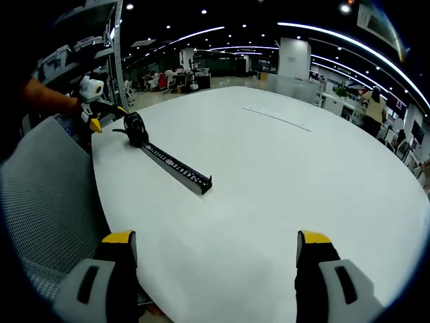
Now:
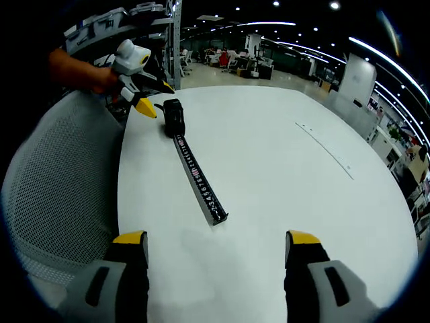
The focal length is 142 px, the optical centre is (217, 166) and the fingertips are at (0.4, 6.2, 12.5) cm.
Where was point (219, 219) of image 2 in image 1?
[206, 186]
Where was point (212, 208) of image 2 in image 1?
[195, 180]
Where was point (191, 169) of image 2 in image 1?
[165, 161]
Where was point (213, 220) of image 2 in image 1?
[201, 189]
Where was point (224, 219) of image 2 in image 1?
[210, 184]
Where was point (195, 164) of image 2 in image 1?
[166, 156]
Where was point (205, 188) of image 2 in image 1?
[182, 169]
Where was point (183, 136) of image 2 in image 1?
[148, 142]
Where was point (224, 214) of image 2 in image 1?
[208, 180]
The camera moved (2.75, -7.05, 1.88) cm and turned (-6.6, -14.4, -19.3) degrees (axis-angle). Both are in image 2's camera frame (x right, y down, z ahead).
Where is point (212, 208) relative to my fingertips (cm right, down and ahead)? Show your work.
In image 1: (195, 180)
Lens distortion: small
Corrected for the turn = (195, 180) rotated by (6.6, 14.4, 19.3) degrees = (230, 162)
Shift in y = 162 - 208 = -46 px
Pixels from centre = 162 - 166 = -4 px
Depth = (focal length · move down - pixels from centre · move ahead) / shift = (142 · (-7.05) - (-4) · 1.88) / (-46) = (-1001.1 - (-7.52)) / (-46) = -993.58 / (-46) = 21.6 cm
Right of the camera ≈ -0.8 cm
Down from the camera ≈ 6.6 cm
From the fingertips = (right, down, depth) - fingertips = (-0.8, 6.6, 21.6) - (0.4, 6.2, 12.5) = (-1.2, 0.4, 9.1) cm
Between the fingers? no
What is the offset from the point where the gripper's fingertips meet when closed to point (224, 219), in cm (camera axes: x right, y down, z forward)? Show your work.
In image 1: (210, 184)
Lens distortion: small
Corrected for the turn = (210, 184) rotated by (6.6, 14.4, 19.3) degrees = (242, 171)
Shift in y = 171 - 219 = -48 px
Pixels from centre = 171 - 166 = 5 px
Depth = (focal length · move down - pixels from centre · move ahead) / shift = (142 · (-7.05) - 5 · 1.88) / (-48) = (-1001.1 - 9.4) / (-48) = -1010.5 / (-48) = 21.1 cm
Right of the camera ≈ 1.1 cm
Down from the camera ≈ 8.1 cm
From the fingertips = (right, down, depth) - fingertips = (1.1, 8.1, 21.1) - (0.4, 6.2, 12.5) = (0.7, 1.9, 8.6) cm
Between the fingers? no
